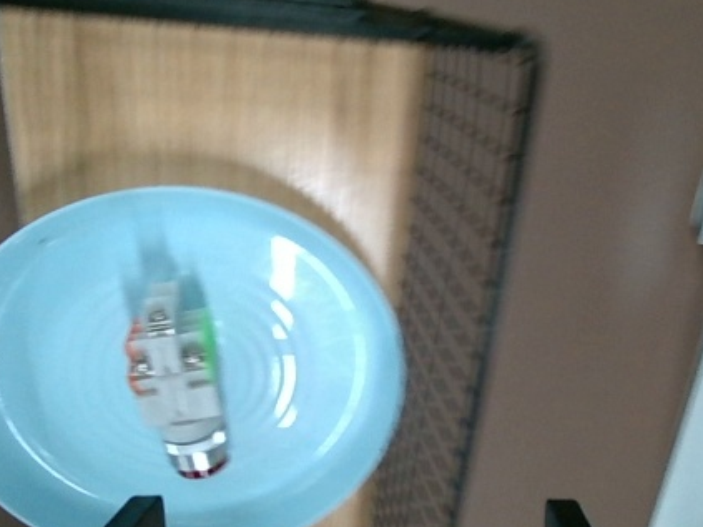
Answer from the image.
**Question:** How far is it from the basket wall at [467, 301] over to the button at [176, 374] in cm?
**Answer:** Around 12.9 centimeters, point to point.

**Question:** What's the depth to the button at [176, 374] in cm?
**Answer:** Roughly 27.1 centimeters.

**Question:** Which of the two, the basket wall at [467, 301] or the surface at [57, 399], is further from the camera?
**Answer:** The more distant is the surface at [57, 399].

